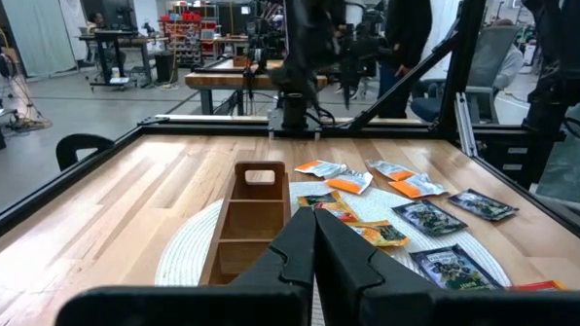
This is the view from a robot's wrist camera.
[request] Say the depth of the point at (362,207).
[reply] about 44.6 centimeters
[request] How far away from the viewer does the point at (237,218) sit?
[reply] about 37.7 centimeters
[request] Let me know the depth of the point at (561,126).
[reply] about 69.1 centimeters
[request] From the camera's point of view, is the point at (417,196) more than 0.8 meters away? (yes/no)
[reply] no
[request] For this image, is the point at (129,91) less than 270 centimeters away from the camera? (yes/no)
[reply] no
